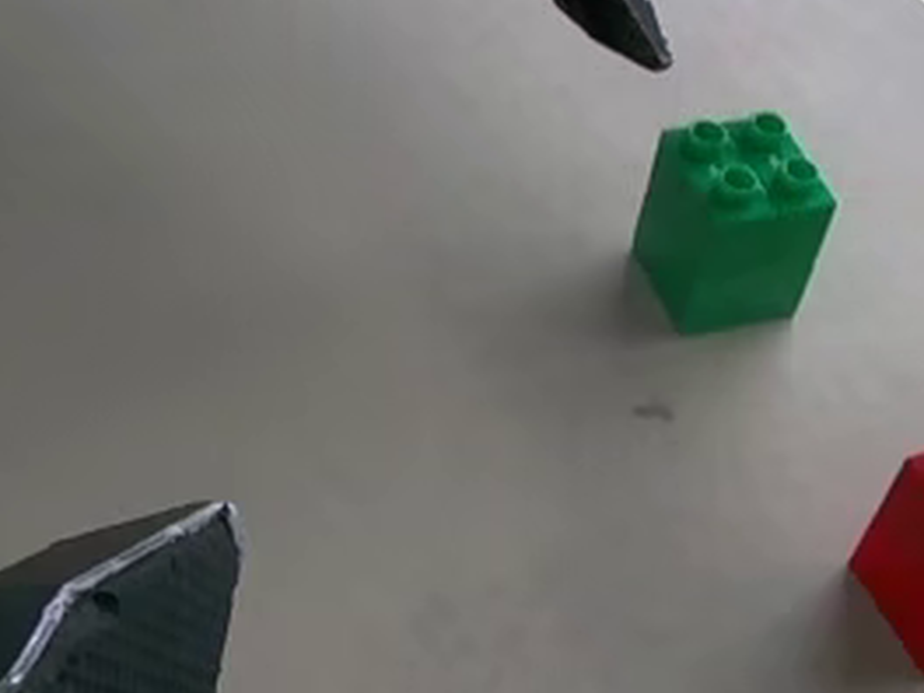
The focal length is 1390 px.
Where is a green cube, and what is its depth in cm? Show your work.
Location: (736, 211)
Edge pixels: (722, 125), (746, 323)
Size in pixels = √((746 - 722)² + (323 - 125)²) = 199 px
Actual size ≈ 4.6 cm
Depth = focal length · actual size / size in pixels = 1390 · 4.6 / 199 = 32.1 cm
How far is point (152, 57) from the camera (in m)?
0.34
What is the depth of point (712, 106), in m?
0.37
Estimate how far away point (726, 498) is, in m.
0.29
